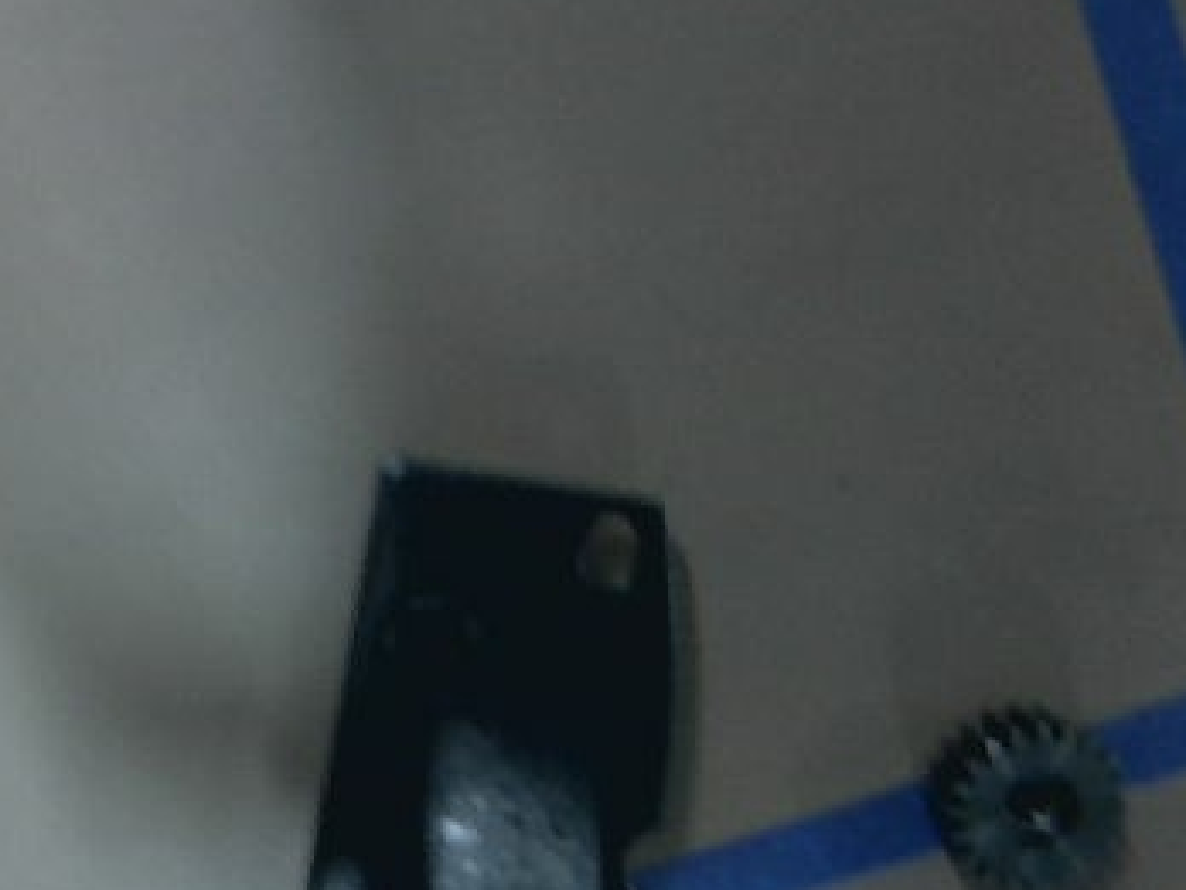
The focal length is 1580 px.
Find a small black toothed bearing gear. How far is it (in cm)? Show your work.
Position in the image: (1020, 789)
Endpoints: (932, 808), (1122, 808)
Apparent size = 1122 - 932 = 190 px
True size ~ 2.2 cm
Depth = focal length * true size / apparent size = 1580 * 2.2 / 190 = 18.3 cm
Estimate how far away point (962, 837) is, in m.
0.193
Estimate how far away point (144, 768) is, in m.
0.202
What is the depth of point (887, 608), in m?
0.196
